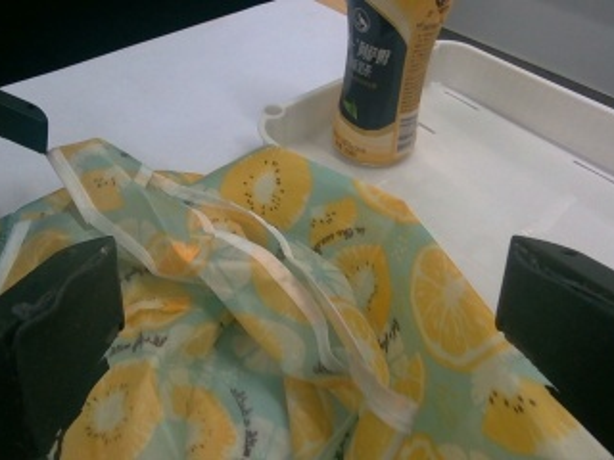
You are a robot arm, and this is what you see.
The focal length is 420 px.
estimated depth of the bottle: 25.2 centimeters
